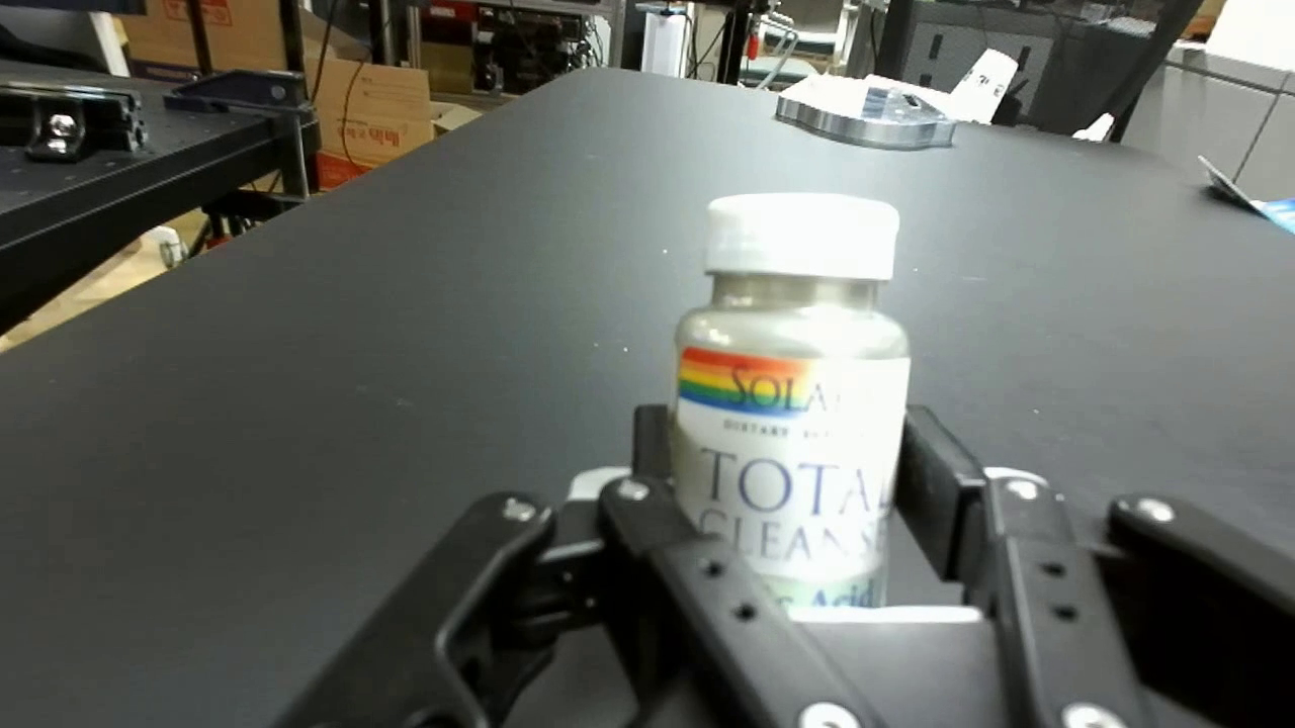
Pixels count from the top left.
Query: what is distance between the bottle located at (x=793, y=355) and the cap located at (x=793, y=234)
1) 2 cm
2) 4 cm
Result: 1
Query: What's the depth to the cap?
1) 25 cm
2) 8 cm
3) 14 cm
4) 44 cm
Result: 3
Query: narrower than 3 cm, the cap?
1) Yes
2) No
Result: 1
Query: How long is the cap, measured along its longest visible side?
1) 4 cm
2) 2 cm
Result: 1
